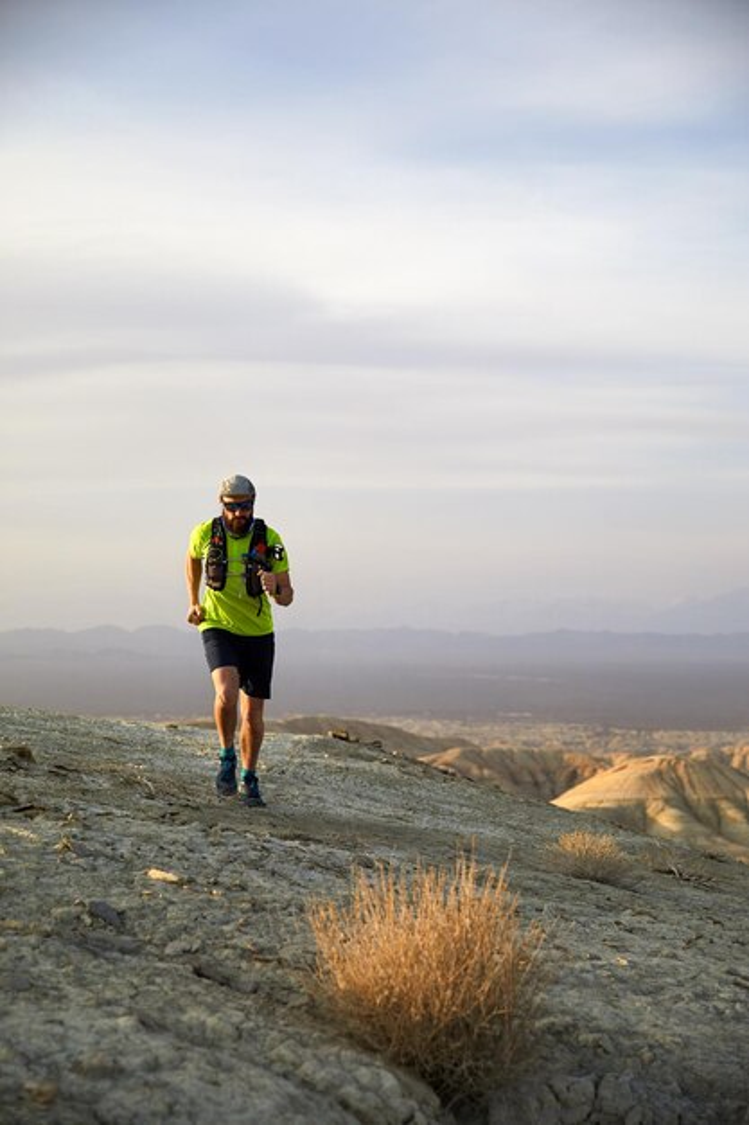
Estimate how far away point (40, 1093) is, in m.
3.677
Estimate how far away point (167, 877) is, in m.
5.859
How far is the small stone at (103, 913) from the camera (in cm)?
519.1
